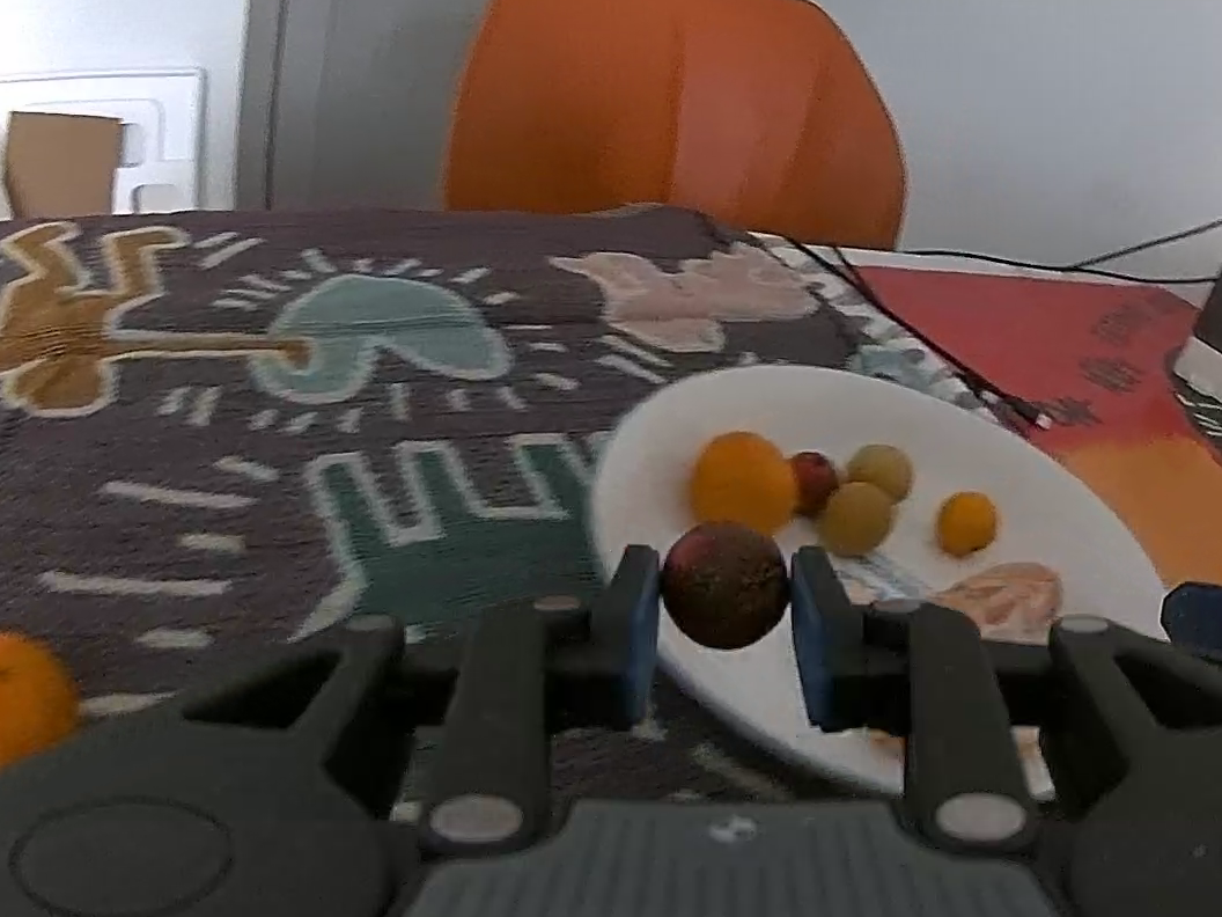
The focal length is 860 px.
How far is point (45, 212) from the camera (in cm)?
117.9
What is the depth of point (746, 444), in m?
0.293
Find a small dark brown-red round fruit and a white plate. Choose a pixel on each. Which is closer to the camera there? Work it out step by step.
Small dark brown-red round fruit: at (724, 573), depth: about 13.8 cm
White plate: at (1052, 521), depth: about 31.9 cm
Compare the depths: 13.8 < 31.9
Answer: small dark brown-red round fruit
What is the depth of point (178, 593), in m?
0.210
